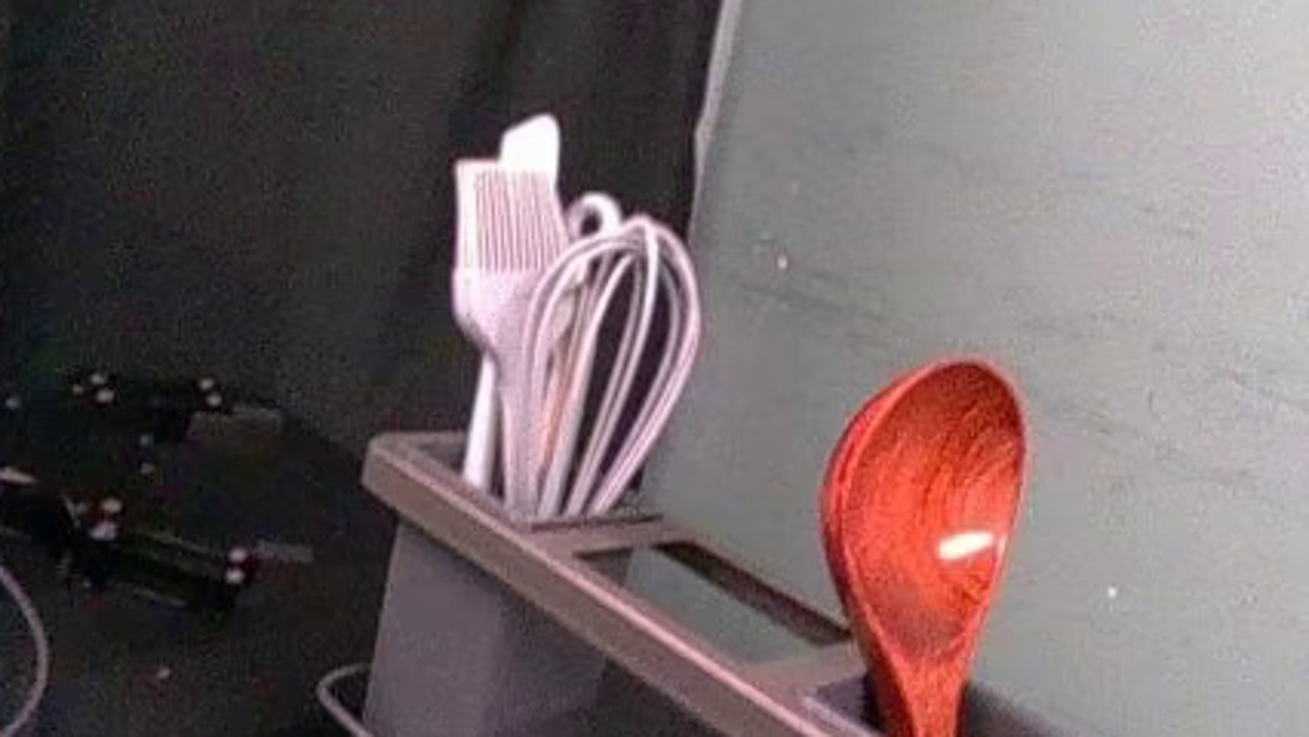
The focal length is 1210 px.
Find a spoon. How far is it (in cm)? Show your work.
Pixel: (923, 480)
Edge pixels: (874, 690), (955, 359)
Size in pixels = √((955 - 874)² + (690 - 359)²) = 341 px
Physical size ≈ 7.5 cm
Distance = focal length × physical size / size in pixels = 1210 × 7.5 / 341 = 26.6 cm
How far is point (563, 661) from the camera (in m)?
0.34
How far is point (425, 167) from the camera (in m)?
0.91
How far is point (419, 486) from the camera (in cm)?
33.0
